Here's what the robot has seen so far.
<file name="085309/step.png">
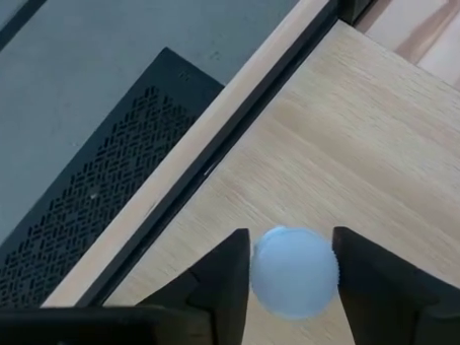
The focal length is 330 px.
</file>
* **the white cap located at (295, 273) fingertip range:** 1.7cm
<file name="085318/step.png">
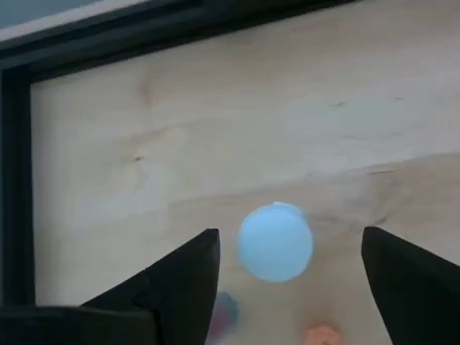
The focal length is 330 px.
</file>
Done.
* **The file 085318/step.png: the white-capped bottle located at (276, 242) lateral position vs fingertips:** left: 0.5cm
